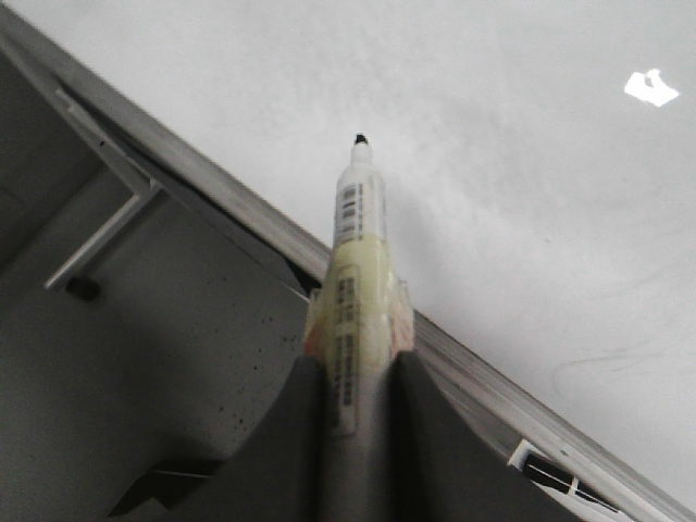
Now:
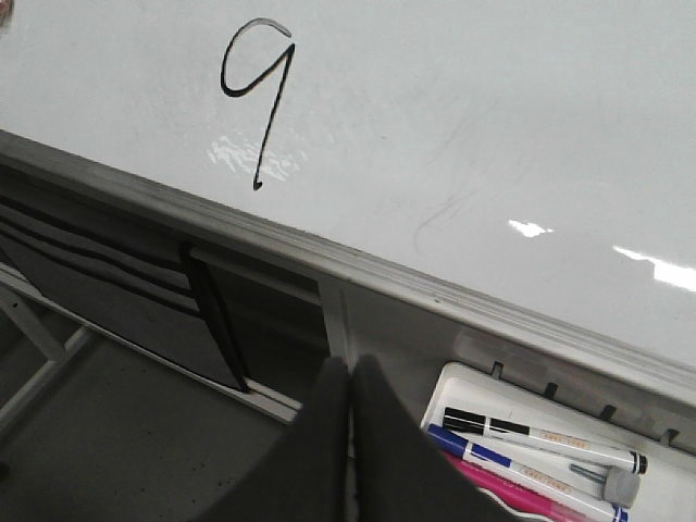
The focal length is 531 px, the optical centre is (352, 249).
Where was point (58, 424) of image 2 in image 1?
[143, 254]
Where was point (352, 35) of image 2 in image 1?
[540, 85]
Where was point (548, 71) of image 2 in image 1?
out of view
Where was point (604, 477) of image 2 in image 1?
out of view
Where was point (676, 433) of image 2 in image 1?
out of view
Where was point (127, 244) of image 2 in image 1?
hidden
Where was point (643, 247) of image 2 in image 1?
out of view
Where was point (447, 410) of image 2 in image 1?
[530, 459]
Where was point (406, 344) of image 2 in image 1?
hidden
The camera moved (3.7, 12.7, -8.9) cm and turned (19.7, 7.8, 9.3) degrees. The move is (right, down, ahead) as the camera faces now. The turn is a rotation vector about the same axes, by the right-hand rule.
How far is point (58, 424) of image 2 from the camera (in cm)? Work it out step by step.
In image 1: (143, 254)
Lens distortion: small
Without the rotation = (143, 254) rotated by (-19.7, -7.8, -9.3) degrees = (53, 499)
Parallax in y = 499 - 424 = 75 px
Pixels from centre = 499 - 249 = 250 px
Depth = (focal length * move down - pixels from centre * move ahead) / parallax = (531 * 12.7 - 250 * (-8.9)) / 75 = (6743.7 - (-2225)) / 75 = 8968.7 / 75 = 119.6 cm
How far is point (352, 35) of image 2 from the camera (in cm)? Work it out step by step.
In image 1: (540, 85)
Lens distortion: small
Without the rotation = (540, 85) rotated by (-19.7, -7.8, -9.3) degrees = (442, 254)
Parallax in y = 254 - 35 = 219 px
Pixels from centre = 254 - 249 = 5 px
Depth = (focal length * move down - pixels from centre * move ahead) / parallax = (531 * 12.7 - 5 * (-8.9)) / 219 = (6743.7 - (-44.5)) / 219 = 6788.2 / 219 = 31.0 cm
